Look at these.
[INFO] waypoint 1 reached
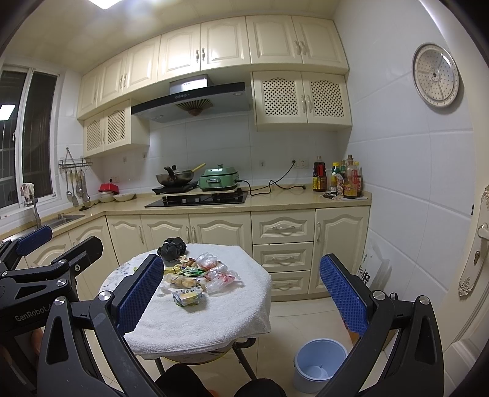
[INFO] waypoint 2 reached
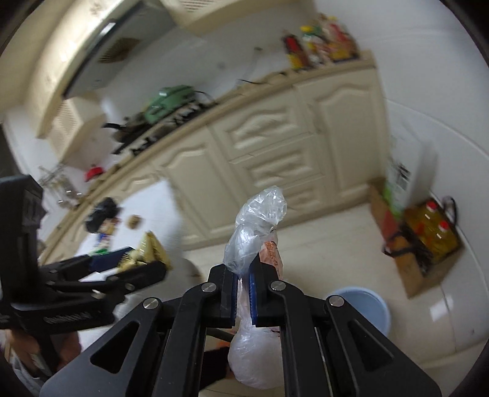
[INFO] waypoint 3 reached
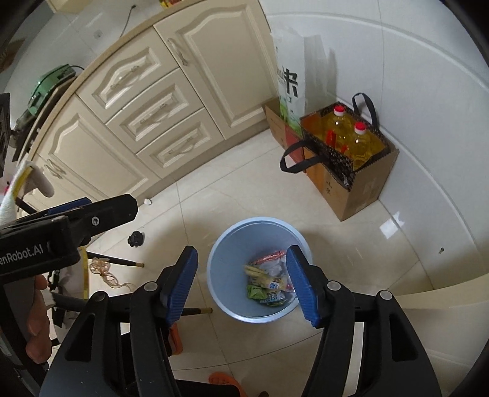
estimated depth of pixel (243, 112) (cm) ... 86
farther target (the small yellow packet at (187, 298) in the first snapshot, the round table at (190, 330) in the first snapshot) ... small yellow packet
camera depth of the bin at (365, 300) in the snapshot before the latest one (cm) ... 45
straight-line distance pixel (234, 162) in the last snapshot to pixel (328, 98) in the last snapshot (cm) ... 58
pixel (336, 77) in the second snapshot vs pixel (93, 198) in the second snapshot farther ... pixel (93, 198) in the second snapshot
